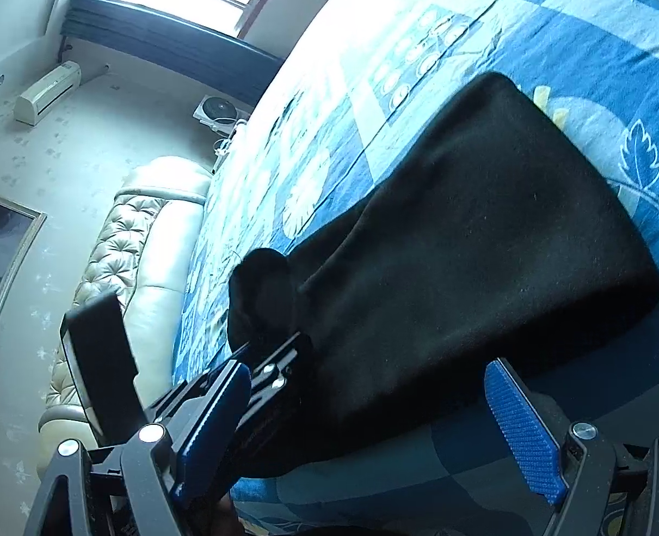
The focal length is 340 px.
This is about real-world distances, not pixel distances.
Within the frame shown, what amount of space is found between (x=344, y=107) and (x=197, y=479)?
0.465m

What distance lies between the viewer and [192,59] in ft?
7.920

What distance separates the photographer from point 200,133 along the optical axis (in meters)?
2.571

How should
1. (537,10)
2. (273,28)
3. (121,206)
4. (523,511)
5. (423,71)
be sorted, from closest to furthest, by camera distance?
(523,511)
(537,10)
(423,71)
(121,206)
(273,28)

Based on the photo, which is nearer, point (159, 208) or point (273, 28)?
point (159, 208)

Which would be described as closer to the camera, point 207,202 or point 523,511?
point 523,511

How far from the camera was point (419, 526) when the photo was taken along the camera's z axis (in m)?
0.194

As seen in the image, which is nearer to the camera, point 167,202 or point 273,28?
point 167,202

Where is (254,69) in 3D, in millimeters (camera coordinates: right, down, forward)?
(-732, -1780, 2601)

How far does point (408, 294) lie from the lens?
17.8cm

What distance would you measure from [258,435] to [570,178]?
0.174m

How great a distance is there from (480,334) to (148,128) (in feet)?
9.724

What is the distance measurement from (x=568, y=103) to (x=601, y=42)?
0.055 meters

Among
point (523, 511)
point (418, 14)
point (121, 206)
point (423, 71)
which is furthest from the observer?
point (121, 206)

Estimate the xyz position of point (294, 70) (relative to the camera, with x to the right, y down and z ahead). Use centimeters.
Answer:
(-14.0, -67.5, 100.4)

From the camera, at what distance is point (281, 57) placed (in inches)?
103.04

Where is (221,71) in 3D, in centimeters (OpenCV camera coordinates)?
(-103.6, -177.3, 256.3)

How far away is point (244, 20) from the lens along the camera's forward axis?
92.59 inches

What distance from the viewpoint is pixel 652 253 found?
0.086 m

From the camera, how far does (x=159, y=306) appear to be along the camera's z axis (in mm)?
1310

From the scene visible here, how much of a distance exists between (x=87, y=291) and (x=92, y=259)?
0.206 m

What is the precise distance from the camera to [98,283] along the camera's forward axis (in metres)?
1.288

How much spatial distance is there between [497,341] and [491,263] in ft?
0.113
